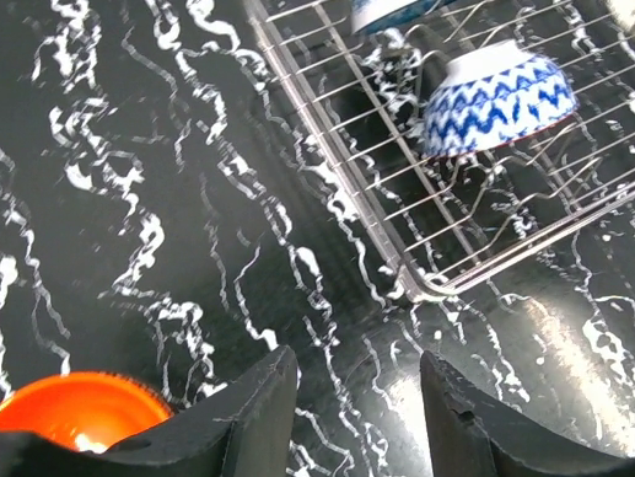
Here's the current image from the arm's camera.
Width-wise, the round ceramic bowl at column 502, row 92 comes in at 3.9 in.
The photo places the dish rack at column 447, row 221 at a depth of 16.5 in.
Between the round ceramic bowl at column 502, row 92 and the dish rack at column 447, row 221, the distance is 4.9 in.
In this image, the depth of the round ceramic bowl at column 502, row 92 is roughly 12.4 in.
